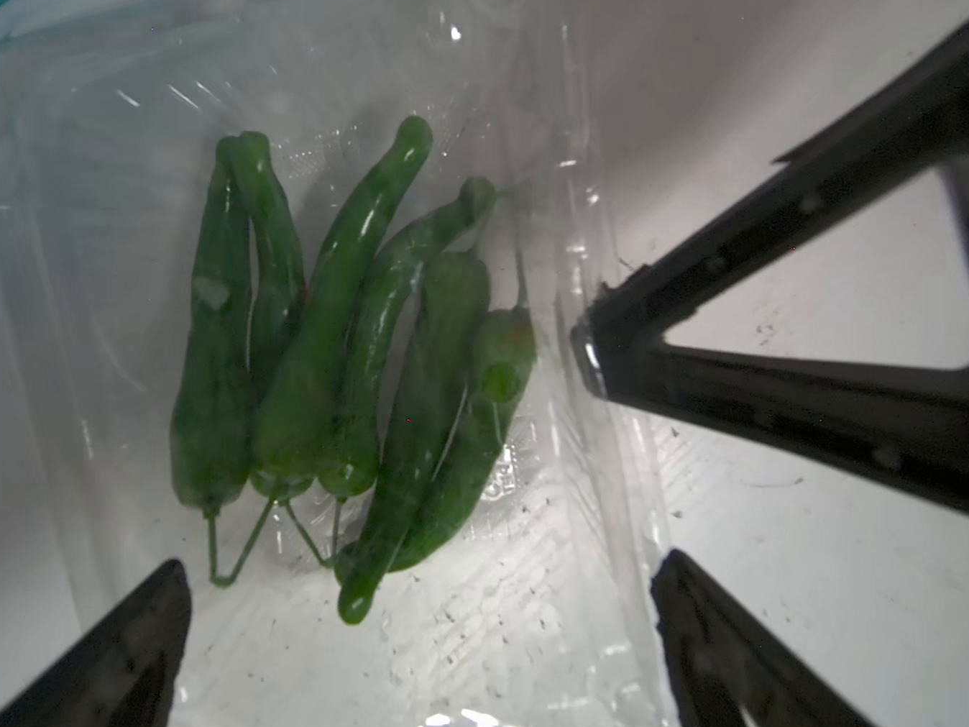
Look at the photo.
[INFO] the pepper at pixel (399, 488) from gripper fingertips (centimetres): 4.0
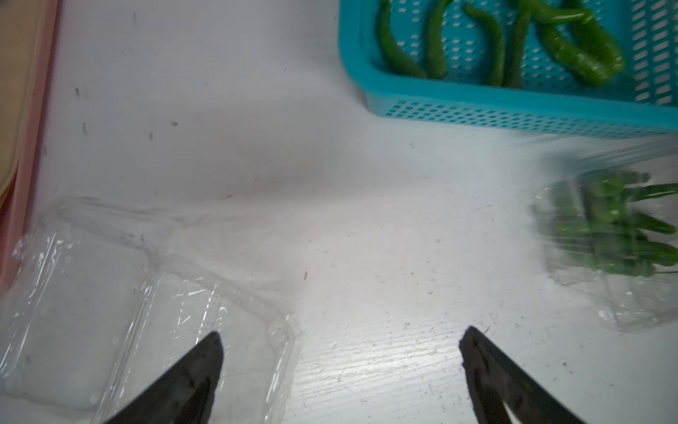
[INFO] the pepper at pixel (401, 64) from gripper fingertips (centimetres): 23.7
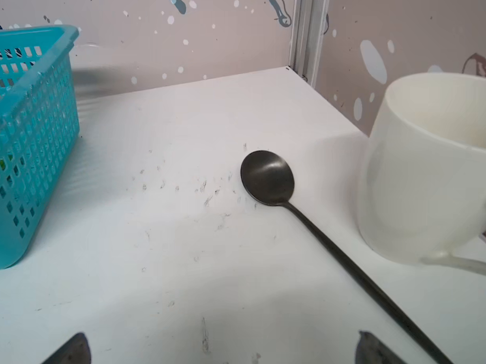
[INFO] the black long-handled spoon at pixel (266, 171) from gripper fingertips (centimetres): 17.6
